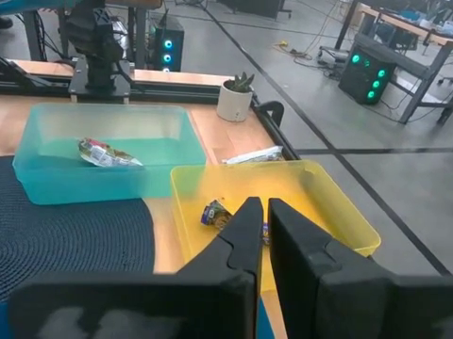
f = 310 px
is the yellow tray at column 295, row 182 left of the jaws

no

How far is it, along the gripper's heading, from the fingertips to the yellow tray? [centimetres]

40.0 centimeters

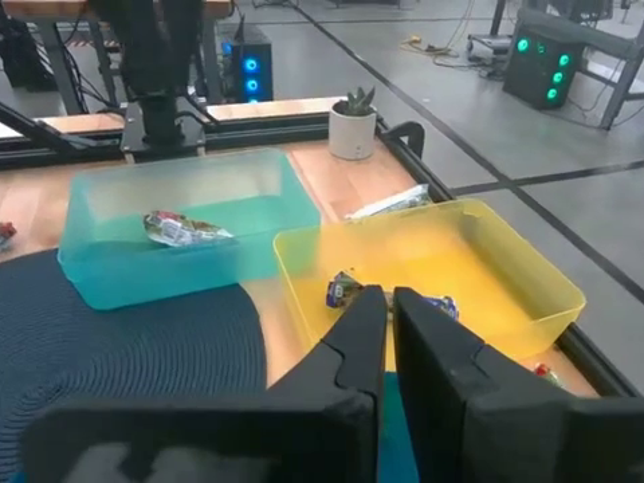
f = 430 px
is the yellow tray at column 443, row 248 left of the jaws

no

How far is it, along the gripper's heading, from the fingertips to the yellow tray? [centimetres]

40.1 centimeters

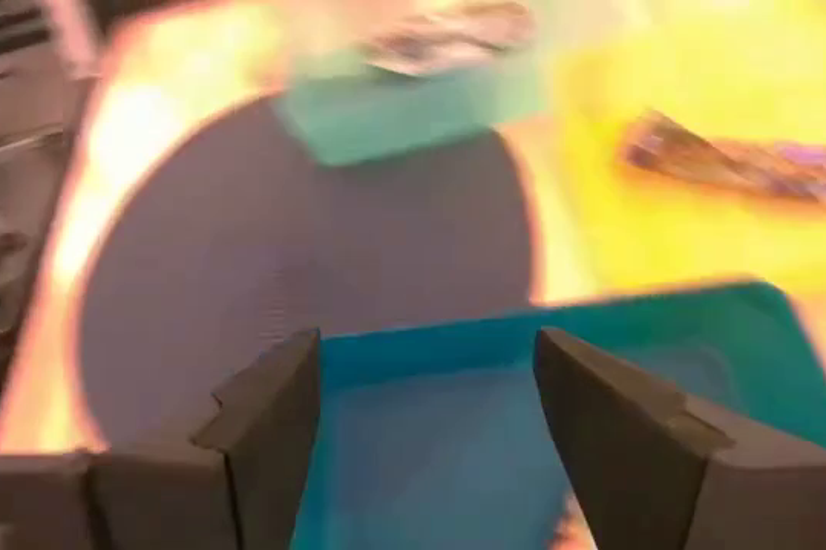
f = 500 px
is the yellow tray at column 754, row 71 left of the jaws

no

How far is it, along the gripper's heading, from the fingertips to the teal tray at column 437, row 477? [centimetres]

12.9 centimeters

